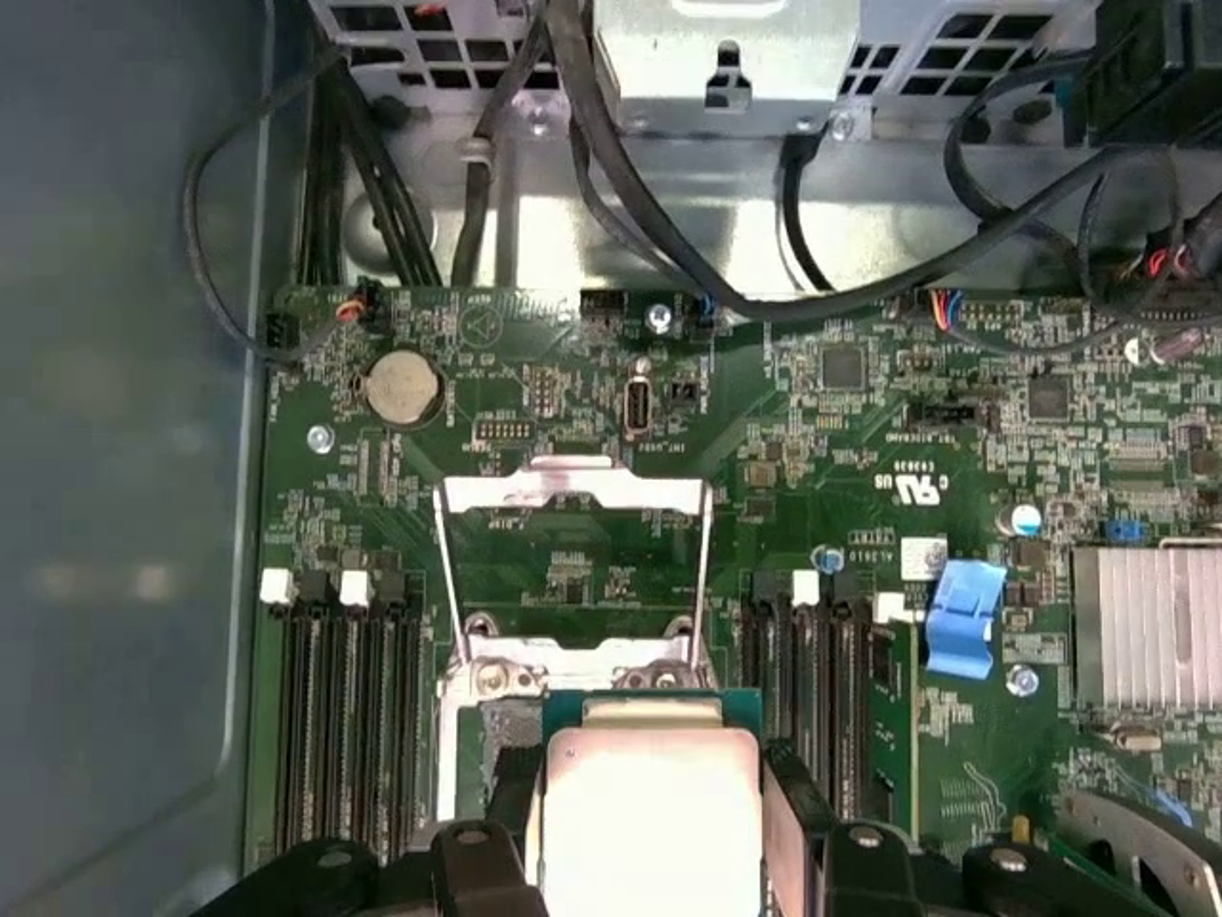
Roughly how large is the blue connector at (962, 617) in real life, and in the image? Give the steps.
Real size ≈ 3.0 cm
Edges: (954, 674), (971, 563)
Size in the image = √((971 − 954)² + (674 − 563)²) = 112 px
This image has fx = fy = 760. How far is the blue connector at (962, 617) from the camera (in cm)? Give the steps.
Distance = focal length × real size / size in the image = 760 × 3.0 / 112 = 20.4 cm
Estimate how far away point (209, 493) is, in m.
0.190
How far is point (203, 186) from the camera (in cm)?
18.3
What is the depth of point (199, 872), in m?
0.186
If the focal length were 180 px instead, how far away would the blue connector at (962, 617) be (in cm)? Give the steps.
Distance = focal length × real size / size in the image = 180 × 3.0 / 112 = 4.8 cm
